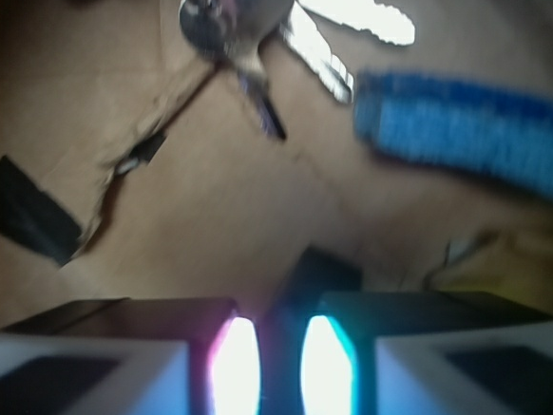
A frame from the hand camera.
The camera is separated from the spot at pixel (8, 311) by 132 mm.
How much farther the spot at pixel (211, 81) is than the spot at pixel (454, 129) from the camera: 28 mm.
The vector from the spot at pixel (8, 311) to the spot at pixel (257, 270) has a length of 123 mm.
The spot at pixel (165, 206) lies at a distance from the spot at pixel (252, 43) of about 62 mm.
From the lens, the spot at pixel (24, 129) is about 107 mm away.
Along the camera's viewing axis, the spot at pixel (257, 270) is 115 mm out.
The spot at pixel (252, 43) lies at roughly 87 mm from the camera.
